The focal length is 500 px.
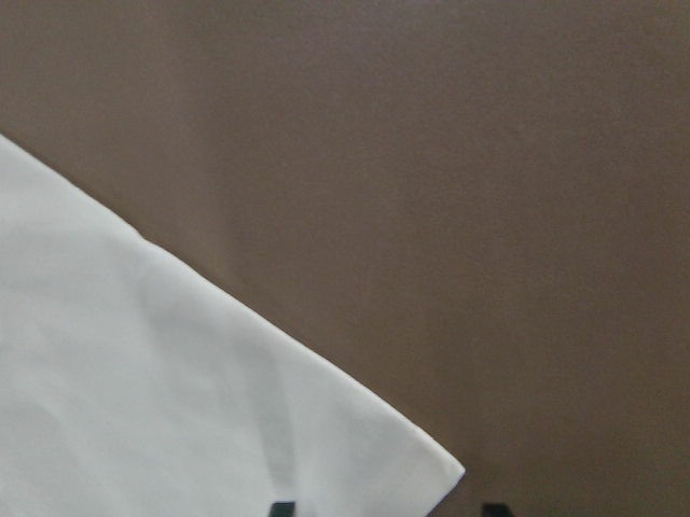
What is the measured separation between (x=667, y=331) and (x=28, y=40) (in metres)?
0.221

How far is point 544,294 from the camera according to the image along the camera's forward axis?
147mm

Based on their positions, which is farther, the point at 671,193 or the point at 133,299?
the point at 133,299

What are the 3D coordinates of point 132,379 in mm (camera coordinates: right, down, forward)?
(-73, 42, 170)

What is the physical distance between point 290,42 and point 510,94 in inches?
2.65

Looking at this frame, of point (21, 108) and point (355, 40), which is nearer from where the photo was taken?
point (355, 40)

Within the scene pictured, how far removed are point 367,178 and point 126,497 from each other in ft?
0.454

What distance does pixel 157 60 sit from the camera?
0.159 metres

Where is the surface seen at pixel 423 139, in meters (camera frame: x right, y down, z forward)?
(0.023, -0.035, 0.148)

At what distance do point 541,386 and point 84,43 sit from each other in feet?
0.595

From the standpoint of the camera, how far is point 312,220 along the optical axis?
0.156 m

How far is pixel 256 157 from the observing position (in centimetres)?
15.7

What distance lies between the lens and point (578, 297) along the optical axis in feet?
0.478

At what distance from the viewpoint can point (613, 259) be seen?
143 millimetres

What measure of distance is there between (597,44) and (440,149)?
2.00 inches

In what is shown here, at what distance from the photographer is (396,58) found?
0.483 feet

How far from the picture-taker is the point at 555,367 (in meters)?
0.149

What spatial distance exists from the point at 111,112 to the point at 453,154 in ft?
0.365

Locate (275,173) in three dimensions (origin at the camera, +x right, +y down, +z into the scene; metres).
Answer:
(-0.022, -0.026, 0.157)

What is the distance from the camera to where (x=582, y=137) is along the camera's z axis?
0.463ft

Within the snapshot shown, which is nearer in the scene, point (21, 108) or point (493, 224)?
point (493, 224)
